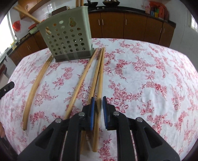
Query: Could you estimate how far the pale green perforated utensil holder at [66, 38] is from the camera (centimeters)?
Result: 15
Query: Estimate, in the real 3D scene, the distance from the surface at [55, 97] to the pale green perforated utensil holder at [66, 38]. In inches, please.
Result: 6
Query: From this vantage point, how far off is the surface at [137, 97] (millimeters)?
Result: 125
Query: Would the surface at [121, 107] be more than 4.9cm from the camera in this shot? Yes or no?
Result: Yes.
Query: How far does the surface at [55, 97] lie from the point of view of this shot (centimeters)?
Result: 14
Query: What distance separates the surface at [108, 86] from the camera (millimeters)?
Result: 145
